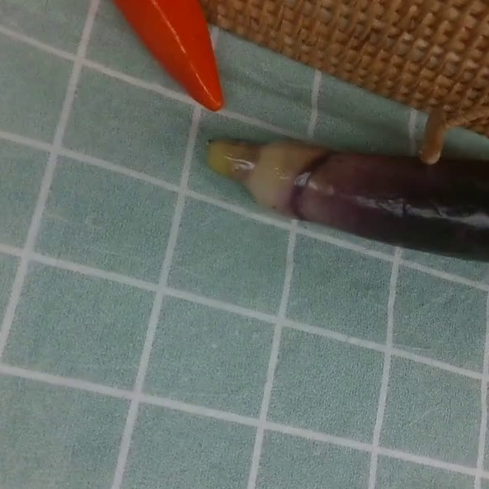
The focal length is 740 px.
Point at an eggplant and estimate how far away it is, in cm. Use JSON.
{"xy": [476, 209], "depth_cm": 28.8}
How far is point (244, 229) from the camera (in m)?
0.306
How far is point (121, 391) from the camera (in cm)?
26.9
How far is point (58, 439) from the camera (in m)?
0.256
